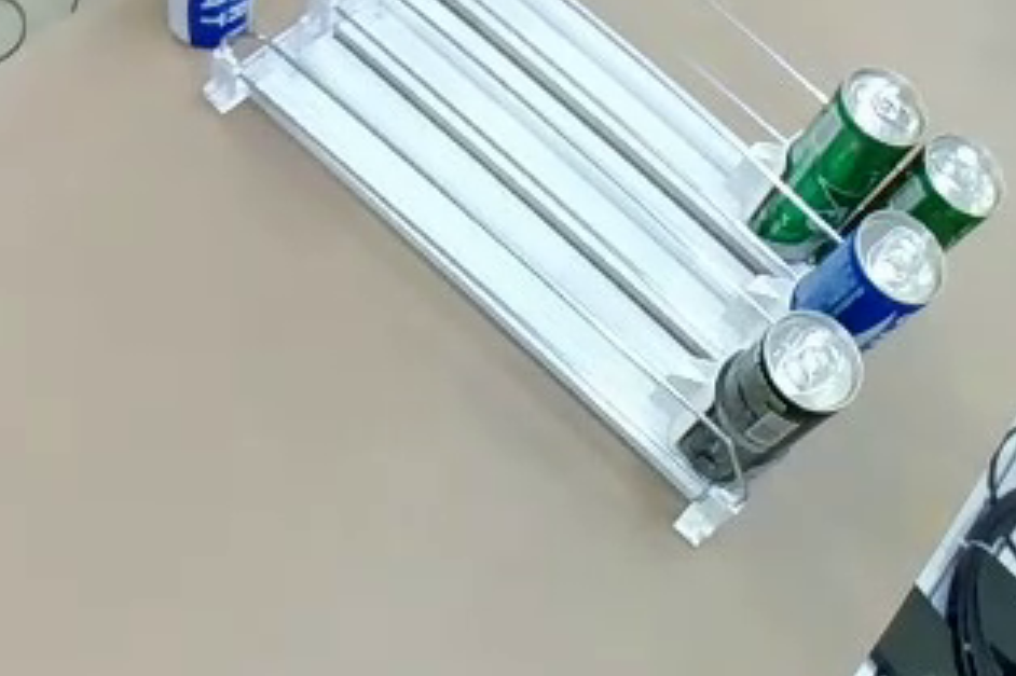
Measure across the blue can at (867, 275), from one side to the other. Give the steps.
Real size ≈ 4.7 cm
Edge pixels: (838, 246), (907, 315)
Apparent size = √((907 − 838)² + (315 − 246)²) = 98 px
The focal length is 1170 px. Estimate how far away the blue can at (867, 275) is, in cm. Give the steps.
Distance = focal length × real size / apparent size = 1170 × 4.7 / 98 = 56.1 cm
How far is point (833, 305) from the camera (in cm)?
57.1
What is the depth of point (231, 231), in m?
0.626
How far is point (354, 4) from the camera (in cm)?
69.0
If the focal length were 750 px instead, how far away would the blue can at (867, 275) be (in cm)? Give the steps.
Distance = focal length × real size / apparent size = 750 × 4.7 / 98 = 36.0 cm
